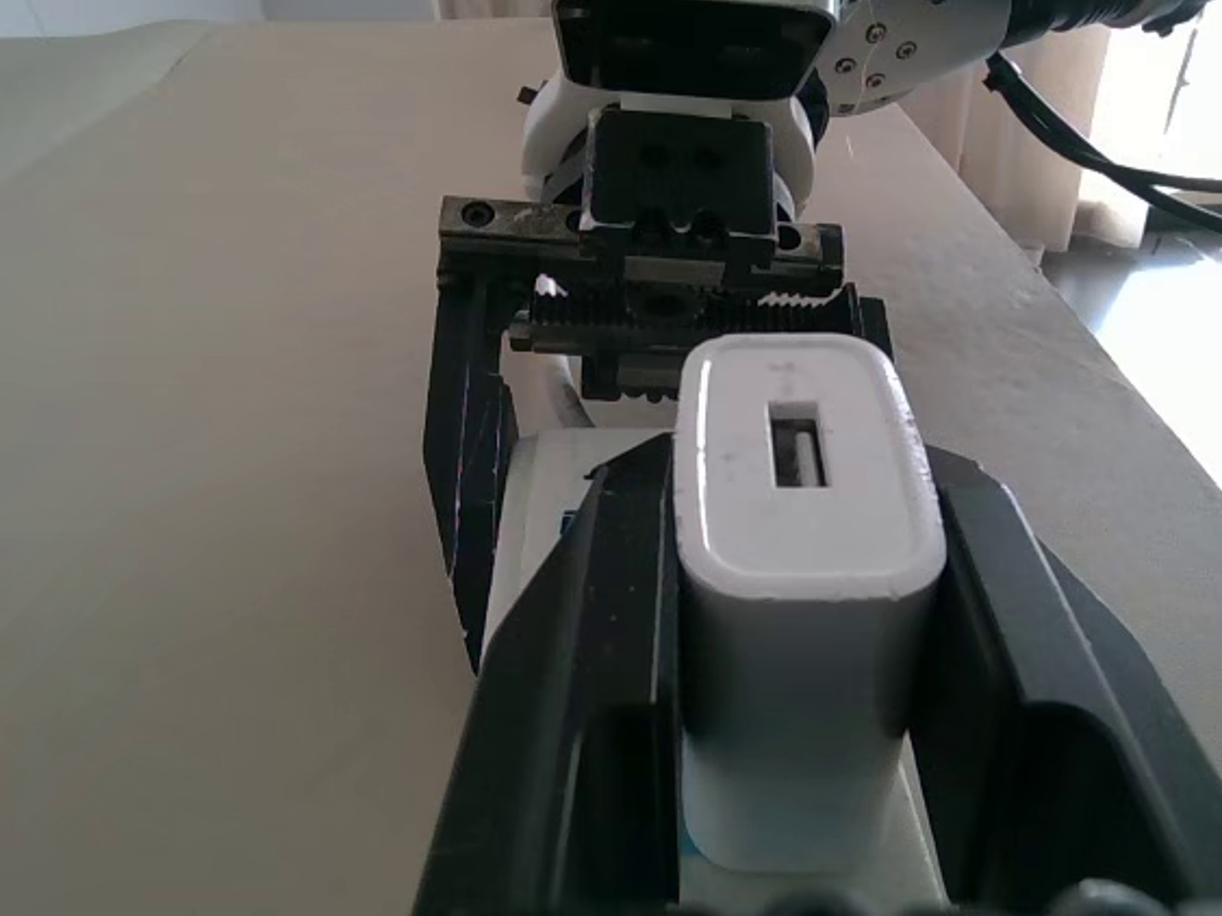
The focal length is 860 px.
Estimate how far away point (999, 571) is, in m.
0.067
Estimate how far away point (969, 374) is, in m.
0.239
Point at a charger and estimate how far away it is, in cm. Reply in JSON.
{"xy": [793, 593], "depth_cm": 6.7}
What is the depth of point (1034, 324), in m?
0.260
